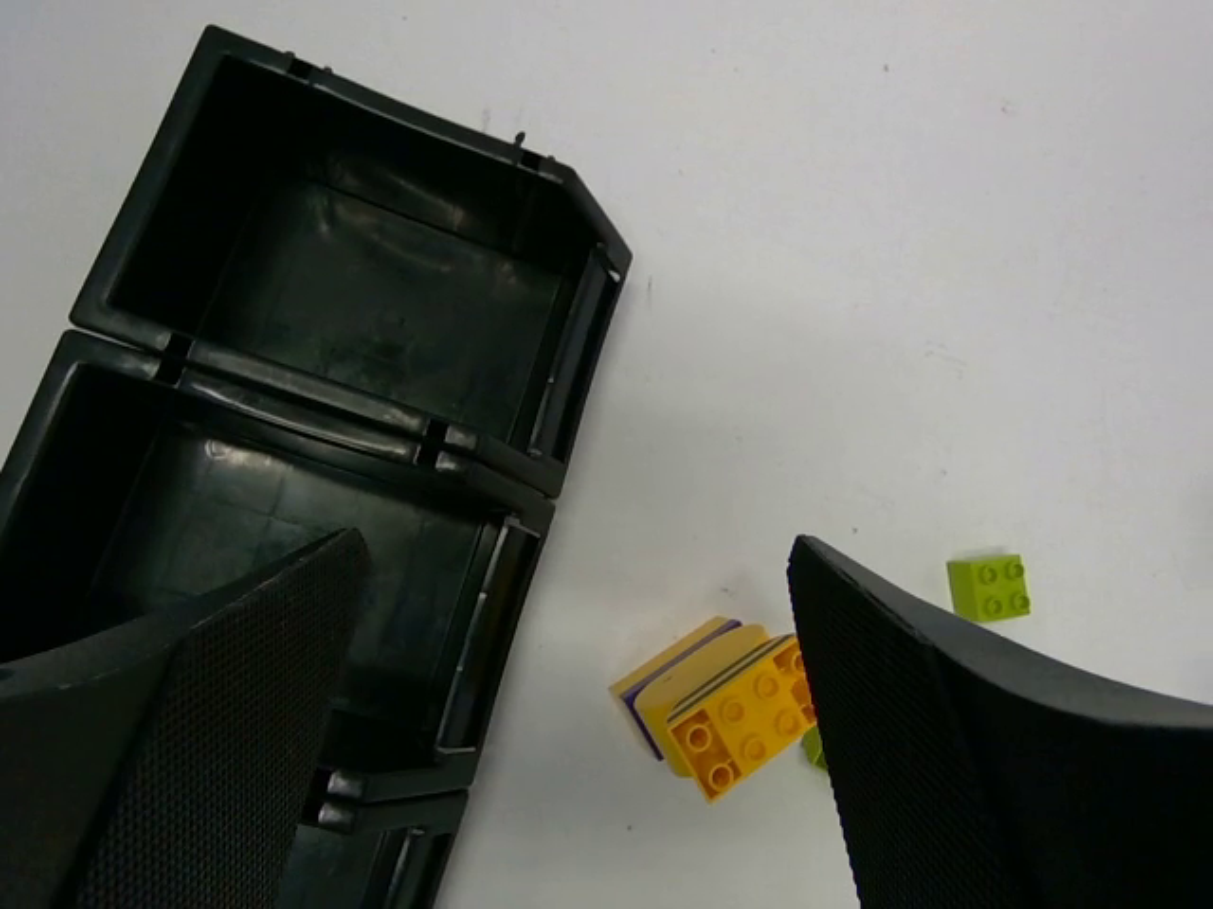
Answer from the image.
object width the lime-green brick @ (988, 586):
3.6 cm
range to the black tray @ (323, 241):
33.6 cm
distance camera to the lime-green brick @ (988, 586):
37.5 cm
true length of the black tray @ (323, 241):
18.3 cm
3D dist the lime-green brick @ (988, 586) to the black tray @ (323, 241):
36.5 cm
